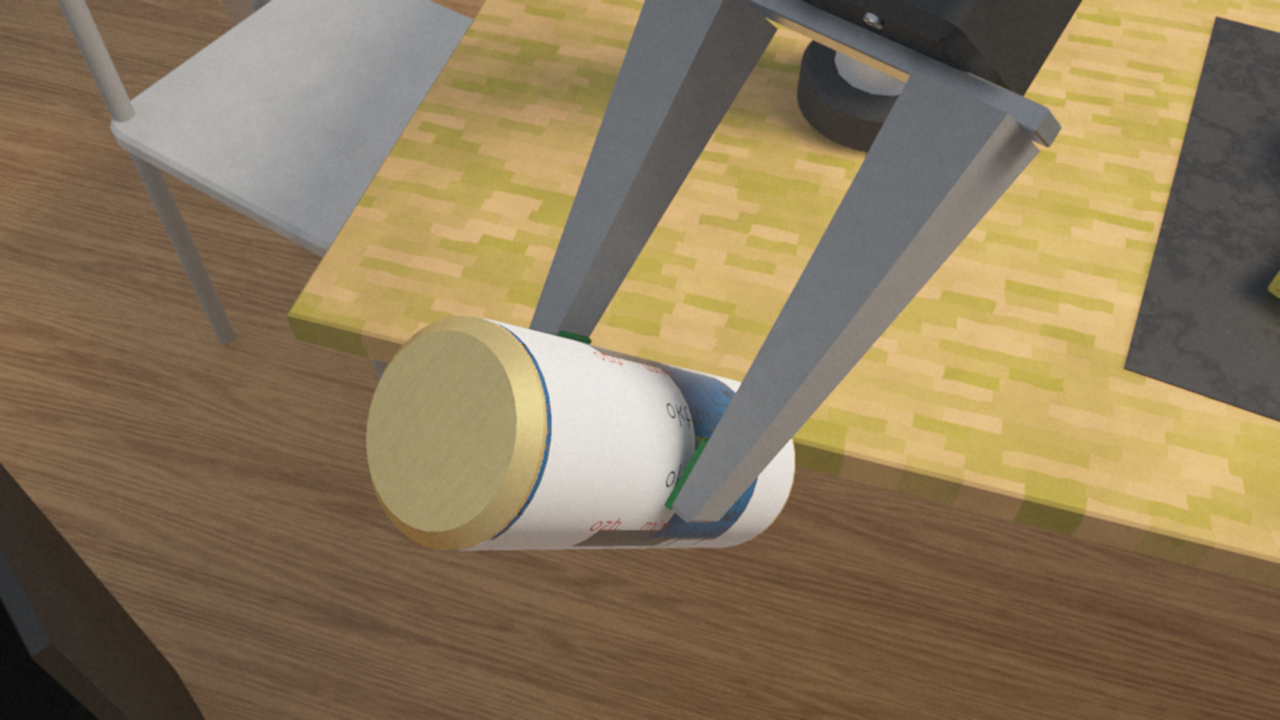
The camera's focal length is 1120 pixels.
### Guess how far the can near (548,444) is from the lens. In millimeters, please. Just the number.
241

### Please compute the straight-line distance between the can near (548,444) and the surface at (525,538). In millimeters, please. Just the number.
27

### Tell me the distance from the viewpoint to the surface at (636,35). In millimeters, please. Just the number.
304

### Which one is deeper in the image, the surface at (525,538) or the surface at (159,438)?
surface at (159,438)

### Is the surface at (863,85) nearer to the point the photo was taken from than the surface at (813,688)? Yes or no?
Yes.

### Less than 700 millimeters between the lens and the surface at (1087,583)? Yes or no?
No.

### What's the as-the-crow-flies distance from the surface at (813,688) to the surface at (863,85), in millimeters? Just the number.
933

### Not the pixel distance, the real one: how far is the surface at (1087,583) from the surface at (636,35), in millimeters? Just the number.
1454

